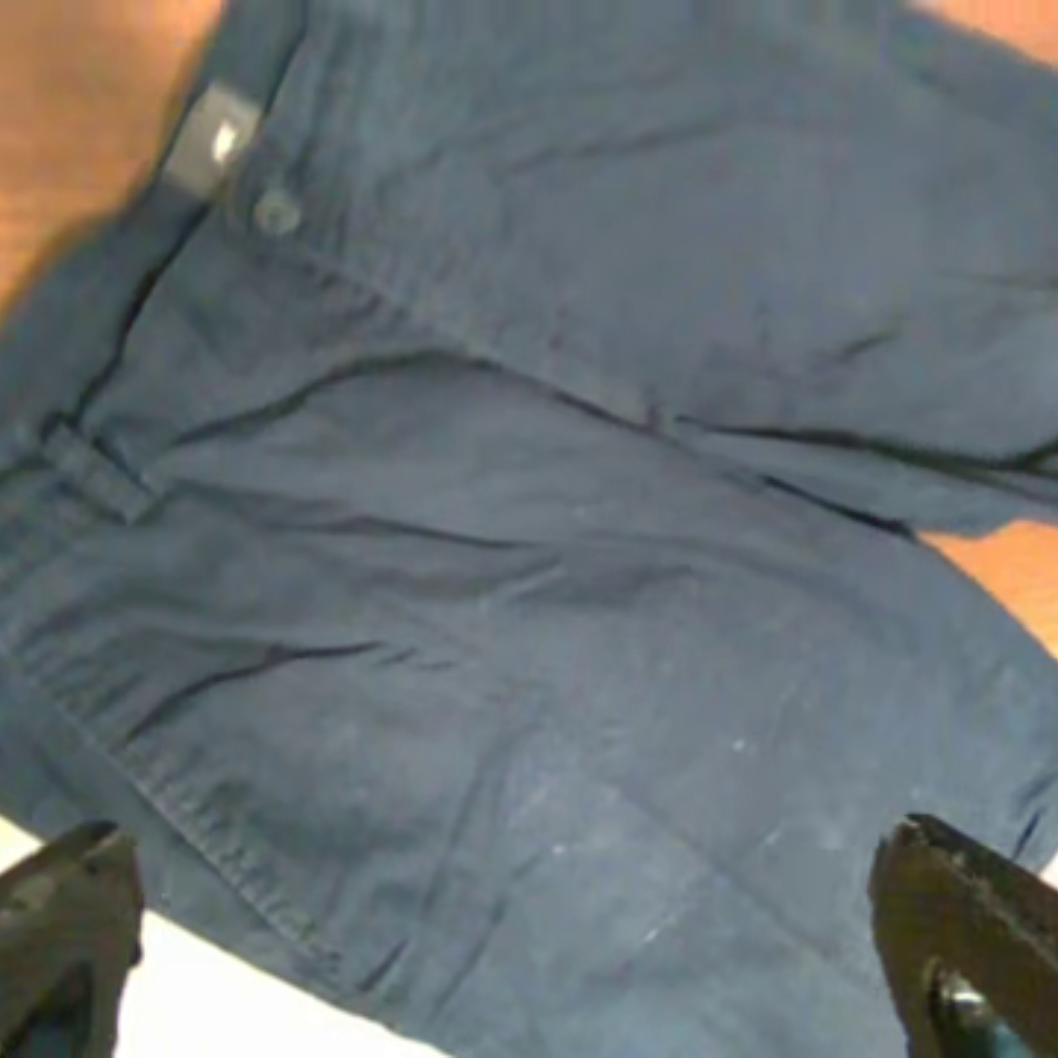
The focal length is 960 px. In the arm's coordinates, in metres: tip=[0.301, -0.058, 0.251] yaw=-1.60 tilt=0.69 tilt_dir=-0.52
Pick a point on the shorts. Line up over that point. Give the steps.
Shorts: at (533, 530)
Going straight down, the gripper lands at: (237, 719)
Error right in the image ≈ 0.112 m
Error up in the image ≈ 0.074 m
Image right, in the arm's axes = (cos(yaw), sin(yaw)) = (cos(-1.60), sin(-1.60)) = (-0.029, -1.000)
Image up, in the arm's axes = (-sin(yaw), cos(yaw)) = (1.000, -0.029)
Move = error right × image right + error up × image up = 0.112 × (-0.029, -1.000) + 0.074 × (1.000, -0.029) = (0.071, -0.114) m
Goal = tip + move = (0.301, -0.058) + (0.071, -0.114) = (0.372, -0.172) m
Distance to move = √(0.071² + (-0.114)²) = 0.134 m
Lined up to begin with (within 0.02 m)? 0.134 ≥ 0.02, so no
